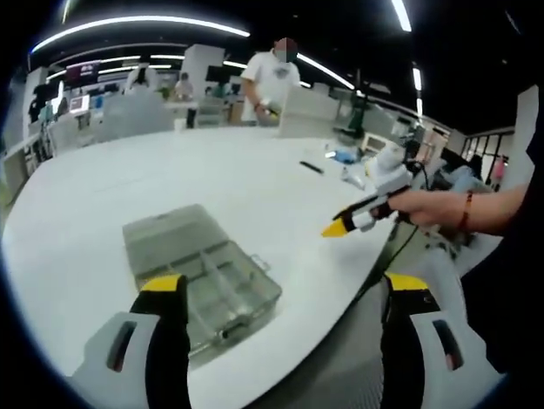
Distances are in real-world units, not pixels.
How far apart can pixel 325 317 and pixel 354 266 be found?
5.39 inches

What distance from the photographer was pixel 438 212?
0.665ft

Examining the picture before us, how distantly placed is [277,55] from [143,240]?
68.86 inches

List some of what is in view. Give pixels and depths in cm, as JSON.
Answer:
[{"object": "white table", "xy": [126, 181], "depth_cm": 42.7}]

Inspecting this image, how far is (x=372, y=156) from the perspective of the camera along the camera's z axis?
3.458 feet

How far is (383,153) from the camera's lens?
25.1cm

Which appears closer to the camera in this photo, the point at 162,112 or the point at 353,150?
the point at 162,112

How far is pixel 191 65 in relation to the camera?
358.7 centimetres

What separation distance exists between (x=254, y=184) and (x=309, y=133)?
97.5cm

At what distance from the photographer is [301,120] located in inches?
47.27

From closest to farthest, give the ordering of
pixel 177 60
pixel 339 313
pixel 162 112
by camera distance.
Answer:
pixel 339 313 → pixel 162 112 → pixel 177 60

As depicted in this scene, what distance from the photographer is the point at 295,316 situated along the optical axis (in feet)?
0.76

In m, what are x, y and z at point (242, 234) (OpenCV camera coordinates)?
(-0.059, 0.059, 0.363)

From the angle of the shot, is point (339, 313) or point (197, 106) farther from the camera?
point (197, 106)

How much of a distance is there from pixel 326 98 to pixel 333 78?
420.7 centimetres

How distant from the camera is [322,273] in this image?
30.9cm

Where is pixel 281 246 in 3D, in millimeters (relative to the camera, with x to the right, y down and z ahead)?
(18, 81, 352)

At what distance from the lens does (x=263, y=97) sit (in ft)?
4.59
